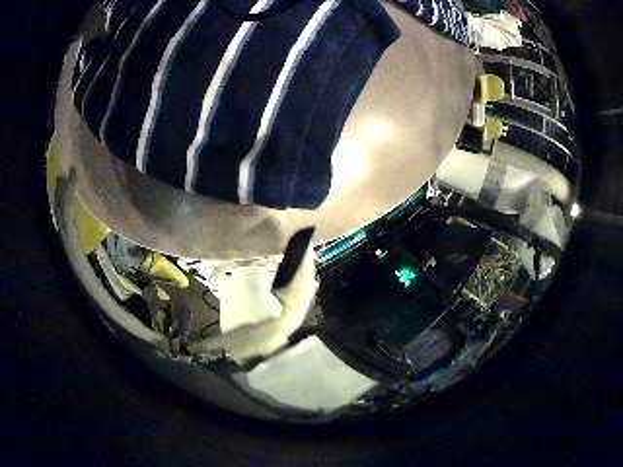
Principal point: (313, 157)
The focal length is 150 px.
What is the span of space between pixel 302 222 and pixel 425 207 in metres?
0.355

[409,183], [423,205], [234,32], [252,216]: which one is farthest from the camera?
[423,205]

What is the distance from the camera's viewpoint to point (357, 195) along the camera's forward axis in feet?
0.367

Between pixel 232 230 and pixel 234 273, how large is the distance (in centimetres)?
12.3

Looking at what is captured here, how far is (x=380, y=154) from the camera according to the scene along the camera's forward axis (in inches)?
4.33

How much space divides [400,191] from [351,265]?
0.203m

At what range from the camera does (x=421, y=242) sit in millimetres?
256

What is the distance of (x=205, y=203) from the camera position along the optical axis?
69 mm

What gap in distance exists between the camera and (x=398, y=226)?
27.0 cm

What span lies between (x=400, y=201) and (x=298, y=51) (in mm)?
164

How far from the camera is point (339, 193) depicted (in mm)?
104

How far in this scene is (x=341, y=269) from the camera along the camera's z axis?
0.238 meters

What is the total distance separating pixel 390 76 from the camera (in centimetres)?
9.4

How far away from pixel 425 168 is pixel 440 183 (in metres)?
0.204

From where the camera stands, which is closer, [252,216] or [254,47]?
[254,47]

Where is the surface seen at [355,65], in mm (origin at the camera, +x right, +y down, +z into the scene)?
(24, -53, 74)

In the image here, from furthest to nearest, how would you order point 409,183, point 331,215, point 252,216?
point 409,183 > point 331,215 > point 252,216

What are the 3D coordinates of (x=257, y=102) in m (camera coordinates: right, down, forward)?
(-0.025, -0.025, 0.061)

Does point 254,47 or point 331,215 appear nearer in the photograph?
point 254,47

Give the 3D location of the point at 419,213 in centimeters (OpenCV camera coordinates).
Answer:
(25.8, 13.5, 29.6)

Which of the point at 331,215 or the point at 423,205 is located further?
the point at 423,205

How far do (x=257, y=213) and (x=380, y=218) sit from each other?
0.782 feet

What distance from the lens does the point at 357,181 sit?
4.24 inches
